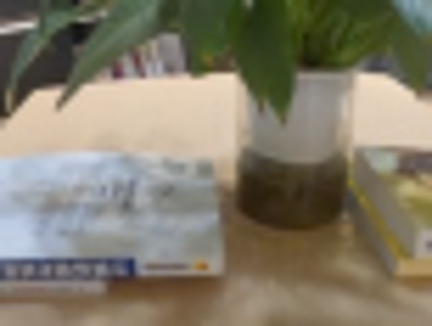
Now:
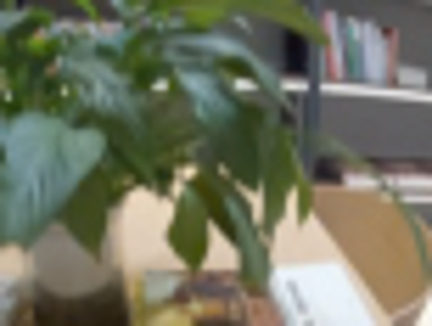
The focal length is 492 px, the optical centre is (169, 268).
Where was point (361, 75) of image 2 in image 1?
hidden
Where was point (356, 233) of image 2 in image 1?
out of view
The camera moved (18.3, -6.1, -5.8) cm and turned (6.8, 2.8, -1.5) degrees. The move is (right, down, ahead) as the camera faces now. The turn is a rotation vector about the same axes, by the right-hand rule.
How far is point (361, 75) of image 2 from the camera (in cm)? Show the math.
In image 1: hidden, so can't triangulate
Depth ≈ 168.7 cm
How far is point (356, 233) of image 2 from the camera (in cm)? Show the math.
In image 1: out of view, so can't triangulate
Depth ≈ 88.2 cm
